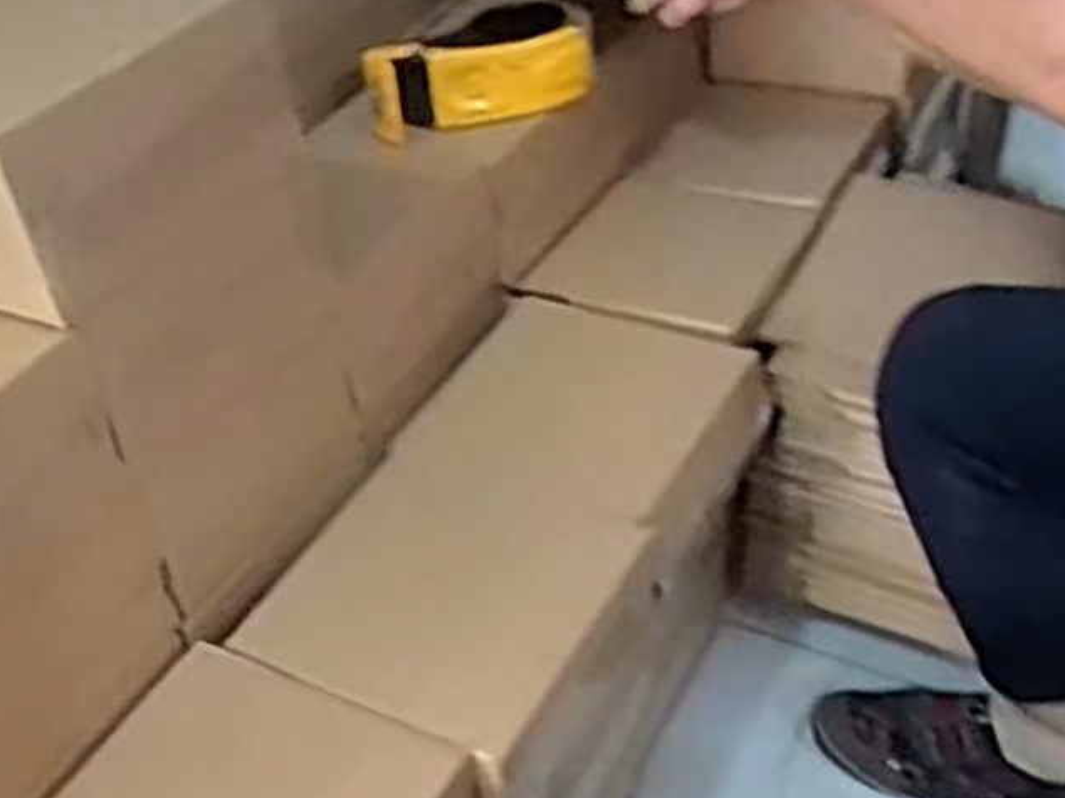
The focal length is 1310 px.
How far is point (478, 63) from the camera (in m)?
1.000
